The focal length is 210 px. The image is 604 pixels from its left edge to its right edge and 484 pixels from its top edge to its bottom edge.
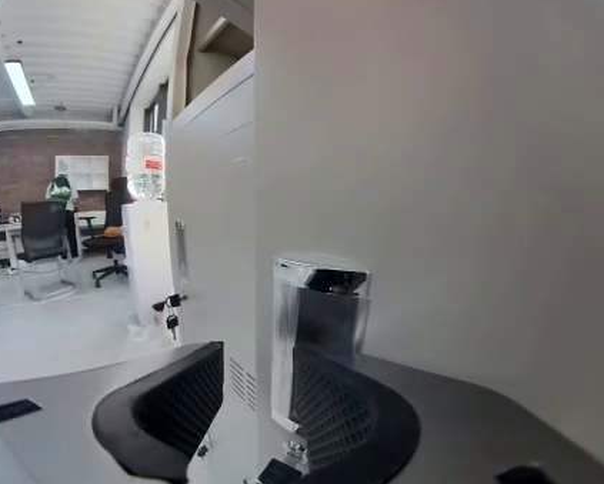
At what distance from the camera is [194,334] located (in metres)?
0.311

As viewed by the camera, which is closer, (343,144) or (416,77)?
(416,77)

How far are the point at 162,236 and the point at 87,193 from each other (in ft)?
11.389

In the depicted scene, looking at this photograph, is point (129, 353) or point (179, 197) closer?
point (179, 197)

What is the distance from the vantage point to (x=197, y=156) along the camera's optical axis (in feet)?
0.779

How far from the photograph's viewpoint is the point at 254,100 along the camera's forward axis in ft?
0.506

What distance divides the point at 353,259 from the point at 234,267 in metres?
0.128

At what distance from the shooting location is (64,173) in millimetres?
2330

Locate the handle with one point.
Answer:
(320, 313)

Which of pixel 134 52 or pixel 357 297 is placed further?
pixel 134 52

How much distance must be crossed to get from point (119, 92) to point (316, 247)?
4452 millimetres

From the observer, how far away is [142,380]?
0.053 metres

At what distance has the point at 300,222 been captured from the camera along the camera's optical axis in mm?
127

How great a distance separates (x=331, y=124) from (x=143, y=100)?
13.004ft

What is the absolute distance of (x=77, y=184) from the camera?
2.551m

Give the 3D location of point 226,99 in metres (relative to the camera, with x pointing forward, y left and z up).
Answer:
(0.183, 0.071, 0.145)

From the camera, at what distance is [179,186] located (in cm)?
29.2

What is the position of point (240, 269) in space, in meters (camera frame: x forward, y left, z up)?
(0.201, 0.059, -0.027)
